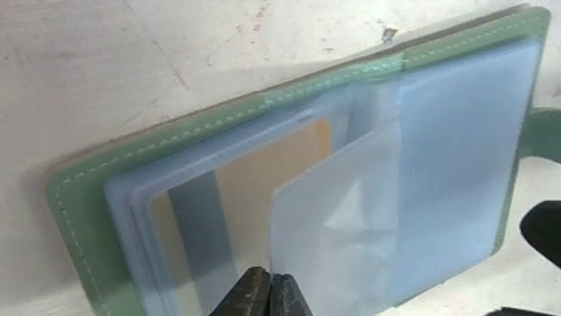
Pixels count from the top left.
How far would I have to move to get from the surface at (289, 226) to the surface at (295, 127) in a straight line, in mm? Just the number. 27
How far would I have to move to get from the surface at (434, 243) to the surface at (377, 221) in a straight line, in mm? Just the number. 38
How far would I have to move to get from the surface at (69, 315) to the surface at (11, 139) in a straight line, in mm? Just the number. 54
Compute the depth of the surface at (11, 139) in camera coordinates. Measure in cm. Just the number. 13
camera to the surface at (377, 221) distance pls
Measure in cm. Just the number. 19
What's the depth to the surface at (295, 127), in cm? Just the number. 16
